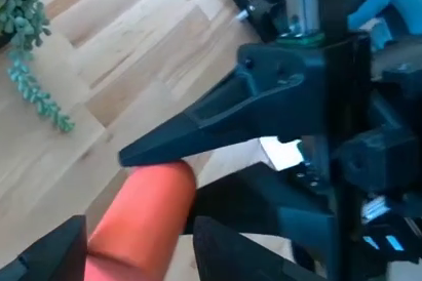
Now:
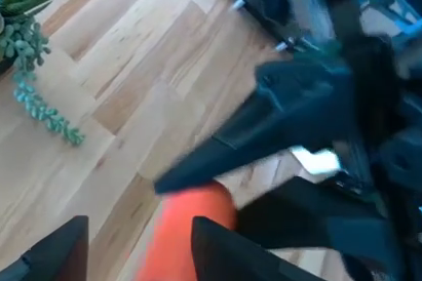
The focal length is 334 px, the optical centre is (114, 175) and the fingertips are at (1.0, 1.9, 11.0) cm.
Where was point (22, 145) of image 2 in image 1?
[9, 125]
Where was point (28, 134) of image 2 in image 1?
[17, 116]
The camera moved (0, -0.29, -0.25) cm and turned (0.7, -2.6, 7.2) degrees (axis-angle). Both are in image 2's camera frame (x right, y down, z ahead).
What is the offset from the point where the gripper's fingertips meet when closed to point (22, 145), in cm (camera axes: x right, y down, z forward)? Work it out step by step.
Same point in image 1: (9, 125)
Lens distortion: small
With the camera's turn undone = (9, 125) rotated by (-0.7, 2.6, -7.2) degrees = (20, 142)
Parallax in y = 142 − 145 = -3 px, too small to triangulate
Depth by eye ≈ 34.4 cm
Right of the camera = (x − centre x) × depth / focal length = (22 − 114) × 34.4 / 334 = -9.5 cm
Down from the camera = (y − centre y) × depth / focal length = (145 − 175) × 34.4 / 334 = -3.1 cm
From the fingertips = (right, down, depth) − fingertips = (-9.5, -3.1, 34.4) − (1.0, 1.9, 11.0) = (-10.5, -5.0, 23.4) cm
Between the fingers? no
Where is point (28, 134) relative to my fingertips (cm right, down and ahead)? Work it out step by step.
Same point in image 1: (17, 116)
Lens distortion: small
With the camera's turn undone = (17, 116) rotated by (-0.7, 2.6, -7.2) degrees = (27, 132)
Parallax in y = 132 − 134 = -2 px, too small to triangulate
Depth by eye ≈ 34.9 cm
Right of the camera = (x − centre x) × depth / focal length = (28 − 114) × 34.9 / 334 = -9.0 cm
Down from the camera = (y − centre y) × depth / focal length = (134 − 175) × 34.9 / 334 = -4.3 cm
From the fingertips = (right, down, depth) − fingertips = (-9.0, -4.3, 34.9) − (1.0, 1.9, 11.0) = (-10.0, -6.2, 23.9) cm
Between the fingers? no
